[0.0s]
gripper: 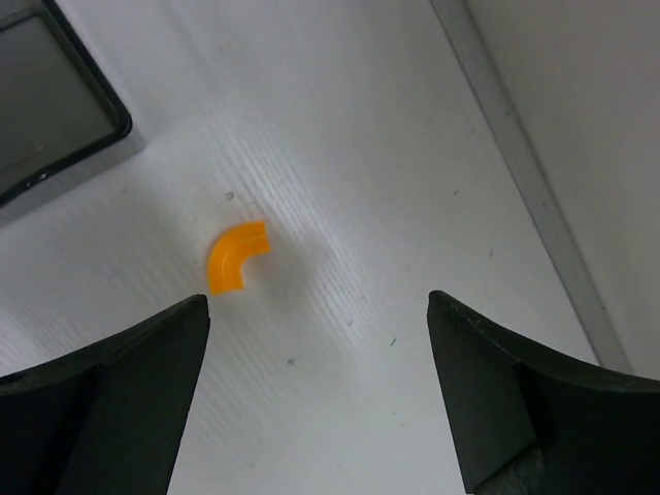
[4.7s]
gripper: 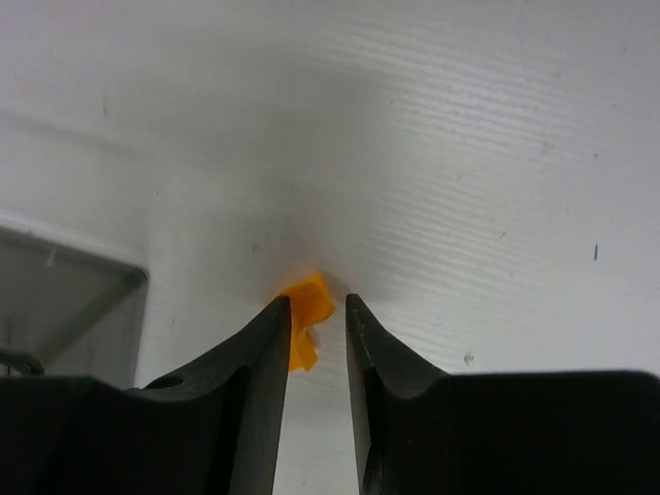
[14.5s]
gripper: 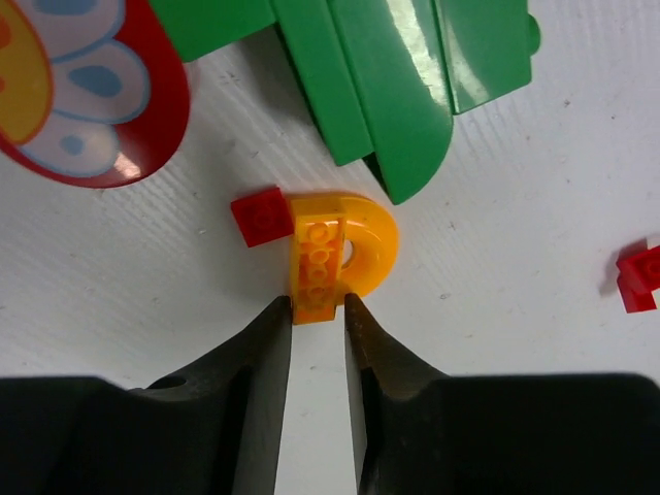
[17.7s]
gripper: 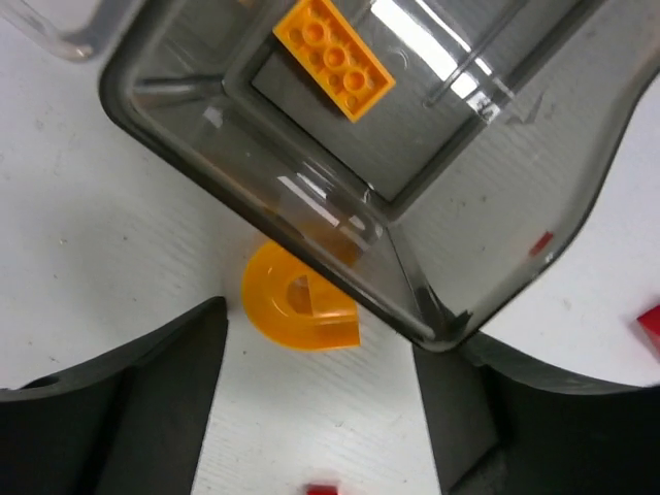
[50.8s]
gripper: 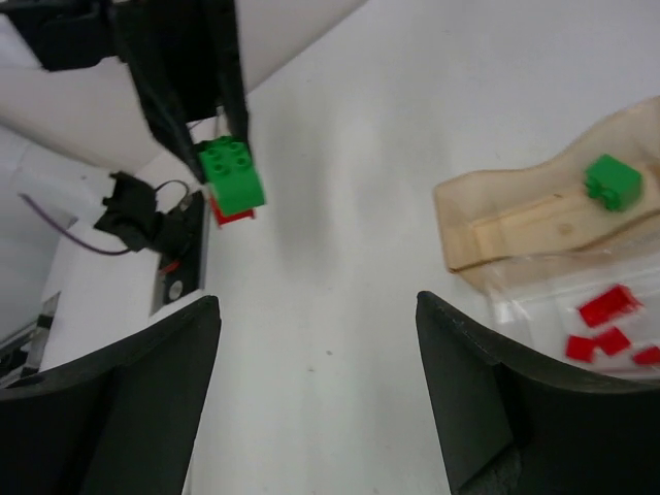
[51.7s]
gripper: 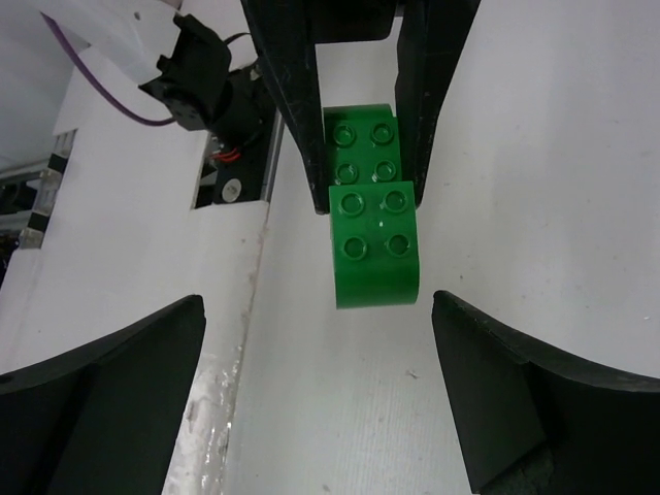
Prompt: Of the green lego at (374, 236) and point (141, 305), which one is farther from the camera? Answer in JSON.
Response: {"estimate": "point (141, 305)"}

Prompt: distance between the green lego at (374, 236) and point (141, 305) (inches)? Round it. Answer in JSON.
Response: {"estimate_in": 18}

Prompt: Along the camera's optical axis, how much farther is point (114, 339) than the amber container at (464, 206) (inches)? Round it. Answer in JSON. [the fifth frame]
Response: {"estimate_in": 13}

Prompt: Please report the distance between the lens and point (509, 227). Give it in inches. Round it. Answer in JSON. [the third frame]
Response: {"estimate_in": 6}

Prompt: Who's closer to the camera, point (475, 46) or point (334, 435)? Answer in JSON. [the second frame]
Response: {"estimate": "point (475, 46)"}

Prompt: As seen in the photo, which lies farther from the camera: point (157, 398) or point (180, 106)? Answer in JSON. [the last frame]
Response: {"estimate": "point (180, 106)"}

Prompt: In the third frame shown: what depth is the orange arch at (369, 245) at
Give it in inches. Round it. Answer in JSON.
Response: {"estimate_in": 6}

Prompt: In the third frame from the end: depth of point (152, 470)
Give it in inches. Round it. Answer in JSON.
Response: {"estimate_in": 3}

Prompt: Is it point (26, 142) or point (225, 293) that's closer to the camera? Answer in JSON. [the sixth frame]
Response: {"estimate": "point (225, 293)"}

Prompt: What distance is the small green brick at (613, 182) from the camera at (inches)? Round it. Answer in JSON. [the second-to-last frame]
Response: {"estimate_in": 11}

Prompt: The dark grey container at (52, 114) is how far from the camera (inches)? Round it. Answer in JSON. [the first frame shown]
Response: {"estimate_in": 7}

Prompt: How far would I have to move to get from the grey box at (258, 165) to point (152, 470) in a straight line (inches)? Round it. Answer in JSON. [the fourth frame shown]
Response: {"estimate_in": 3}

